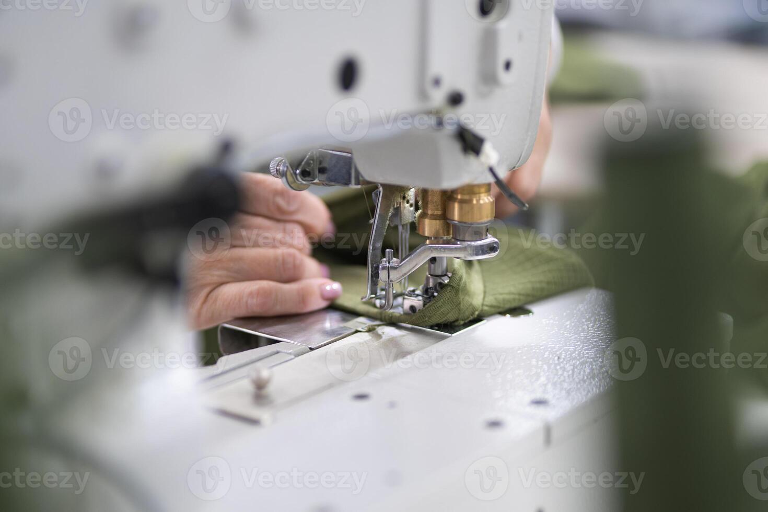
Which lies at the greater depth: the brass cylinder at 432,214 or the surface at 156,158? The brass cylinder at 432,214.
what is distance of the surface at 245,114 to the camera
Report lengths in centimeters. Approximately 39.3 cm.
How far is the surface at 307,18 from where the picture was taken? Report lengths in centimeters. Approximately 39.7 cm.
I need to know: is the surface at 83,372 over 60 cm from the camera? No.
